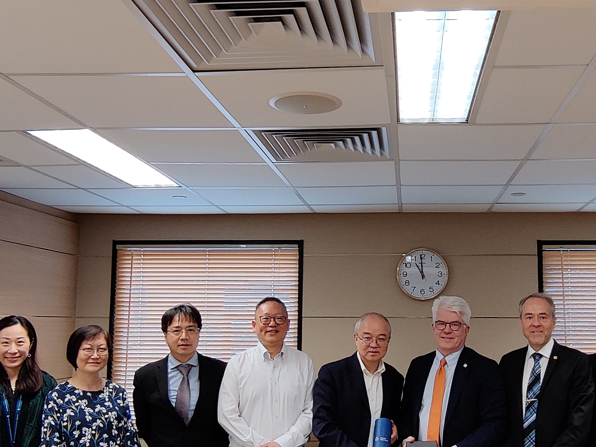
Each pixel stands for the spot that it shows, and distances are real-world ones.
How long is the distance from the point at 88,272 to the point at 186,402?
9.81 ft

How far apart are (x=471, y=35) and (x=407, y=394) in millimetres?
2068

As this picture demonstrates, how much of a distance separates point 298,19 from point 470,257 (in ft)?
13.2

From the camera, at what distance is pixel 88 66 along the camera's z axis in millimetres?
2667

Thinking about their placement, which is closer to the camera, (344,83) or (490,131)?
(344,83)

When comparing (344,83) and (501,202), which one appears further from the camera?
(501,202)

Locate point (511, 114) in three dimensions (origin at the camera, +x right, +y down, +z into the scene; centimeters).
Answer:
(97, -50, 301)

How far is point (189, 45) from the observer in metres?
2.43

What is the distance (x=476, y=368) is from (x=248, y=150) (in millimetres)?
1721

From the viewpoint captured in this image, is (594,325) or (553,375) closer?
(553,375)

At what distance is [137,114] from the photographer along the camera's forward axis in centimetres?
323

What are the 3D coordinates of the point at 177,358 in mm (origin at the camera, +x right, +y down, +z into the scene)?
(-643, 737, 3771)

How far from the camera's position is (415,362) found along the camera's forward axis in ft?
12.1

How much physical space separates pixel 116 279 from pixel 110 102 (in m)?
3.52

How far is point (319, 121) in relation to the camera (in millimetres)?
3276

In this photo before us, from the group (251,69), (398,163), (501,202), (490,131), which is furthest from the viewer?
(501,202)

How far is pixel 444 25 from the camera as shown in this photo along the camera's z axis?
2.26 metres

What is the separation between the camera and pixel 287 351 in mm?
3830

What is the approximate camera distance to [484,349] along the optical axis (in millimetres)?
5685

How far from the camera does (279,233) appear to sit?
6.15m

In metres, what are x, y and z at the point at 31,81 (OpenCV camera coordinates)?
(-1.04, -0.56, 2.87)

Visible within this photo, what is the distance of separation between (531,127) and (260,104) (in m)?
1.30

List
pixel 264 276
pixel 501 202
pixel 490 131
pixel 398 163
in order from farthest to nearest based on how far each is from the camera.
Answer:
pixel 264 276
pixel 501 202
pixel 398 163
pixel 490 131
